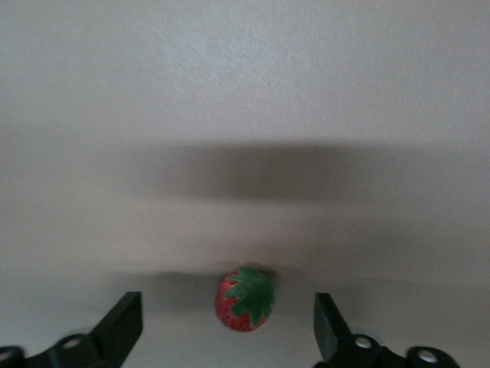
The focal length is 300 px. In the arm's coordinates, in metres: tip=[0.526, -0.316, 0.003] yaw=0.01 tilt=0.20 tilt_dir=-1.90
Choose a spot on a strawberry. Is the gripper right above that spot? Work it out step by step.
Strawberry: pixel (243, 302)
Where the gripper would land: (228, 299)
Offset right in the image ≈ 0.010 m
Offset up in the image ≈ 0.009 m
Image right, in the arm's axes = (cos(yaw), sin(yaw)) = (cos(0.01), sin(0.01)) = (1.000, 0.010)
Image up, in the arm's axes = (-sin(yaw), cos(yaw)) = (-0.010, 1.000)
Move = offset right · image right + offset up · image up = 0.010 · (1.000, 0.010) + 0.009 · (-0.010, 1.000) = (0.010, 0.009) m
Target = tip + move = (0.526, -0.316) + (0.010, 0.009) = (0.536, -0.307) m
Distance to move = √(0.010² + 0.009²) = 0.013 m
Lined up (within 0.02 m)? 0.013 < 0.02, so yes
